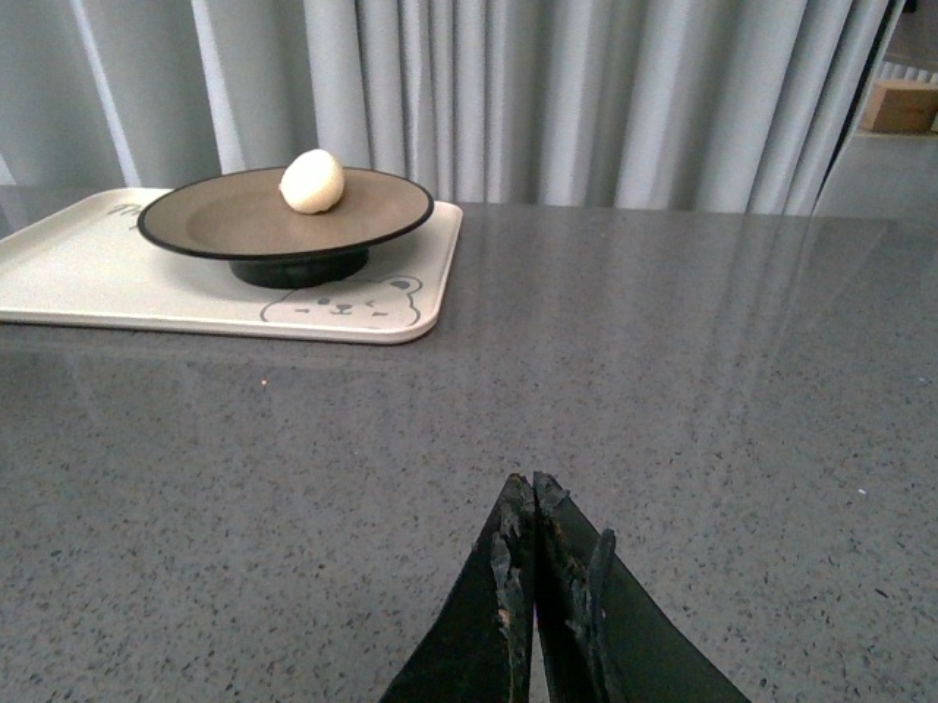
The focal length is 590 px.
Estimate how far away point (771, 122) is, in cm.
60.2
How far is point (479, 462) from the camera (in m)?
0.296
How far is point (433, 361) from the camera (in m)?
0.376
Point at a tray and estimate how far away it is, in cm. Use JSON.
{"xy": [79, 267], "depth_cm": 48.4}
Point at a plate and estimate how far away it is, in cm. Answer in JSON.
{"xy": [236, 218], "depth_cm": 50.2}
